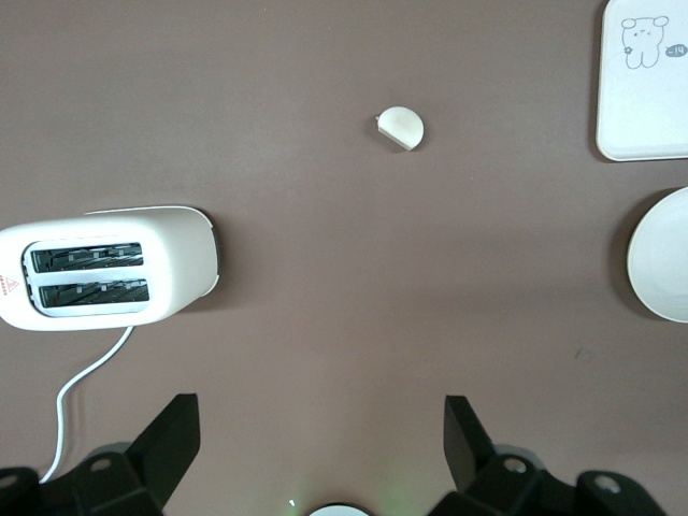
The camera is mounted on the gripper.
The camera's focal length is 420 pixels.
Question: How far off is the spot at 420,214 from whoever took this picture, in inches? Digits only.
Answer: 23.7

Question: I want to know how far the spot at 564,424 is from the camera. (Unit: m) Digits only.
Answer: 0.656

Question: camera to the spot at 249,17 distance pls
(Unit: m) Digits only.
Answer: 0.561

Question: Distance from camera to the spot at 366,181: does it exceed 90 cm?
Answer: no

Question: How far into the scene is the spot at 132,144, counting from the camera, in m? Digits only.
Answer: 0.594

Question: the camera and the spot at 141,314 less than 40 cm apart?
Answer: no

